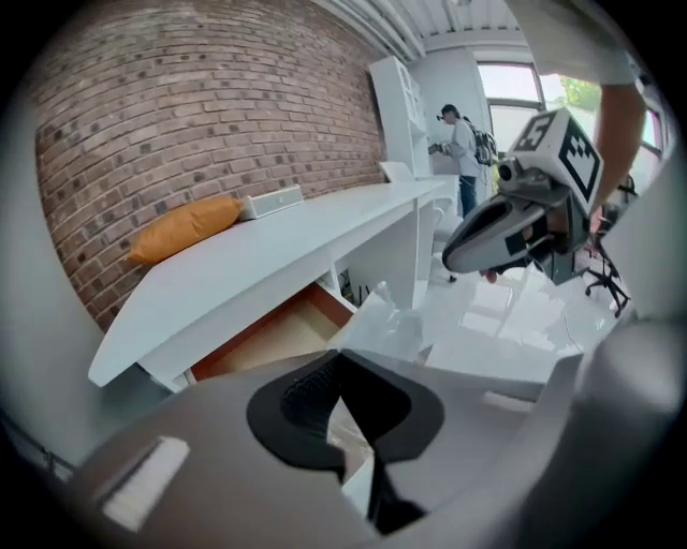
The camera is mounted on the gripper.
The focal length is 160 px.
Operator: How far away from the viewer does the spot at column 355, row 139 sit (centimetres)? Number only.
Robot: 106.7
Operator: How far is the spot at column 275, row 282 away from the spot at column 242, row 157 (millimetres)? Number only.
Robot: 702
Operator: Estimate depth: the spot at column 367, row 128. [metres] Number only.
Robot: 1.142
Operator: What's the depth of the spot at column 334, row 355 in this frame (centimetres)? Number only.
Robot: 10.0
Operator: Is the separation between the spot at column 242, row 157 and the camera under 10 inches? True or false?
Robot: false
